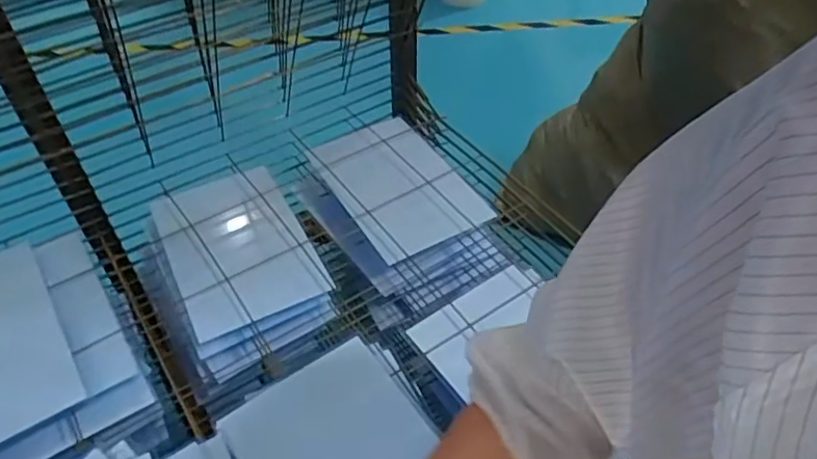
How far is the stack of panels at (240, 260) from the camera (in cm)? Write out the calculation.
Edges: (211, 182), (274, 350)
Real size ~ 24.3 cm
Apparent size = sqrt((274 - 211)**2 + (350 - 182)**2) = 179 px
Focal length ~ 630 px
Depth = focal length * real size / apparent size = 630 * 24.3 / 179 = 85.5 cm
